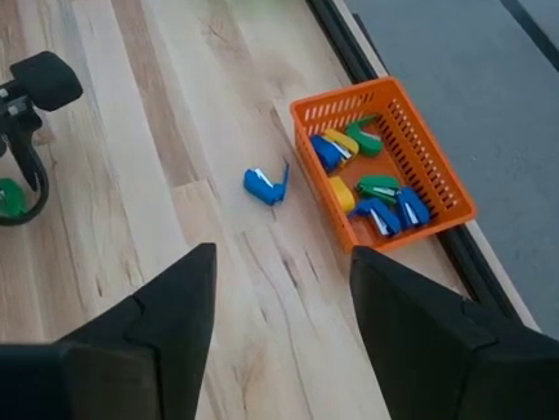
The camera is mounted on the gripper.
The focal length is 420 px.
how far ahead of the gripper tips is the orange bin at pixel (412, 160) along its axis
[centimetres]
28.9 cm
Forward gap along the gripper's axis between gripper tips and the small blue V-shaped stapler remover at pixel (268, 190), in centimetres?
26.7 cm
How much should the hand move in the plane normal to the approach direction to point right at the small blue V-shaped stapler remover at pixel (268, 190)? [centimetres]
1.0 cm right, then 8.1 cm down
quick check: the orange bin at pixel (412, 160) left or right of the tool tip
Right
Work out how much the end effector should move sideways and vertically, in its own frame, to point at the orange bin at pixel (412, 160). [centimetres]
14.9 cm right, then 5.8 cm down
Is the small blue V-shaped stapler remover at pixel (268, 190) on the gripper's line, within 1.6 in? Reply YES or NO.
NO
